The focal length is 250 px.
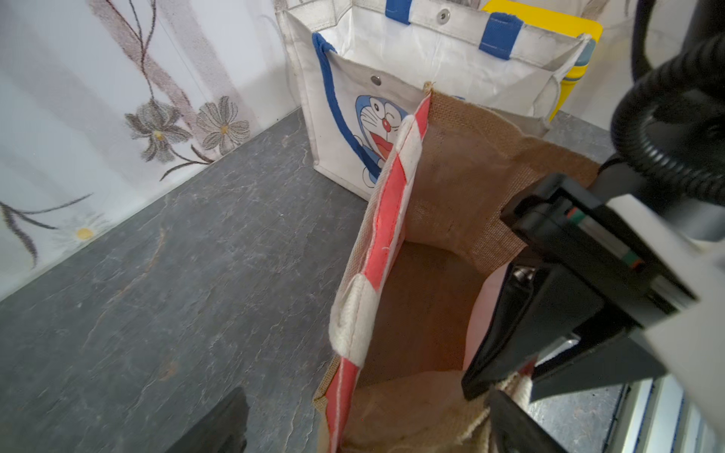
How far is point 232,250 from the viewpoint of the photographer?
39.2 cm

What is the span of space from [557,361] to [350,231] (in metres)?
0.312

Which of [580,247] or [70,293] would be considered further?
[70,293]

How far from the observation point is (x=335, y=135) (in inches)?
13.90

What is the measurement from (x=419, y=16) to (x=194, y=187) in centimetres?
44.3

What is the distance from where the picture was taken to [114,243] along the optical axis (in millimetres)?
406

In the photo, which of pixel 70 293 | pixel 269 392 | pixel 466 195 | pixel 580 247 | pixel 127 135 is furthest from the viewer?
pixel 127 135

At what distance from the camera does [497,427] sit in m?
0.082

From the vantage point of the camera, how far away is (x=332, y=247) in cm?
39.1

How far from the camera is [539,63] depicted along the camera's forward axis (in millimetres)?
260

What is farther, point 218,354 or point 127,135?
point 127,135

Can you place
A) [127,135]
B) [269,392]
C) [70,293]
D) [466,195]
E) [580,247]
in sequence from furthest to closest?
[127,135] > [70,293] > [269,392] > [466,195] > [580,247]

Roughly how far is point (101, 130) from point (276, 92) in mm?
291

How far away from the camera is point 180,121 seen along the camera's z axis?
445 mm

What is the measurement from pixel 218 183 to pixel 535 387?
512 millimetres

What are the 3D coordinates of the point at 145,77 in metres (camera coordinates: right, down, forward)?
(-0.348, -0.212, 0.393)

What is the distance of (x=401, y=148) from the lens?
0.539 ft

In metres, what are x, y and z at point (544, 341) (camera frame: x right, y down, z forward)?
(0.073, 0.046, 0.106)

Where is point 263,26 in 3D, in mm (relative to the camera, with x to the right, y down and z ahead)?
(-198, -345, 473)

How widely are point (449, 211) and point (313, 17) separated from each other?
27.7 cm

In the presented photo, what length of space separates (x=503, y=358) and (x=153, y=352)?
41.0 centimetres

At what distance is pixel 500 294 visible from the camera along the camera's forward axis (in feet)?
0.464

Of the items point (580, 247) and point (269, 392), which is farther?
point (269, 392)
